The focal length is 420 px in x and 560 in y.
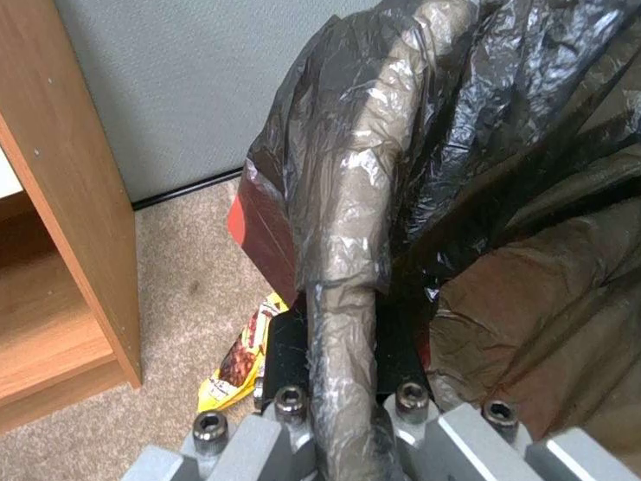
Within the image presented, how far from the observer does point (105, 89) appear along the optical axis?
26.06 inches

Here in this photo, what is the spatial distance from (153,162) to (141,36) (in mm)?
174

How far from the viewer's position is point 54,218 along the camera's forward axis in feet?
1.348

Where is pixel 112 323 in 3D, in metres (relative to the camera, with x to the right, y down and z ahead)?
(-0.260, 0.077, 0.508)

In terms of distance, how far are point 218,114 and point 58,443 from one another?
46.0 centimetres

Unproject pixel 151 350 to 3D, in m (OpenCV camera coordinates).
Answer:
(-0.248, 0.121, 0.599)

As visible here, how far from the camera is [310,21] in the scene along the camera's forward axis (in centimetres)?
71.4

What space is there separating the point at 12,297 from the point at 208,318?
0.943ft

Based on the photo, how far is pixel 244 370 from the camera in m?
0.537

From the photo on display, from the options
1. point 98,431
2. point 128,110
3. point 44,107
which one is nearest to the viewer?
point 44,107

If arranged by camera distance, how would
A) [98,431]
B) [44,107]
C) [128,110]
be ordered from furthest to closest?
[128,110], [98,431], [44,107]

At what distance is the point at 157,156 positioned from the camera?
2.466 feet

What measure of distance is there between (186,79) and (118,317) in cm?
32.3

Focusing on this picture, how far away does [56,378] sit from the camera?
51.0 centimetres

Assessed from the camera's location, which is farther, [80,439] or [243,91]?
[243,91]

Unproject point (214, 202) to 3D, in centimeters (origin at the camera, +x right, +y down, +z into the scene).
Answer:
(-19.8, -5.2, 77.7)

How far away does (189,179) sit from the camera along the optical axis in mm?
795

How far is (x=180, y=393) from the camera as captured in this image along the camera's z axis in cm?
55.8

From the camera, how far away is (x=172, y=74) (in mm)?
686

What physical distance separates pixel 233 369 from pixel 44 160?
0.282 m

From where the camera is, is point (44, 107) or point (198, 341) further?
point (198, 341)

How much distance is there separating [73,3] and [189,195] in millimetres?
298

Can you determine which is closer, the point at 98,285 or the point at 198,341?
the point at 98,285
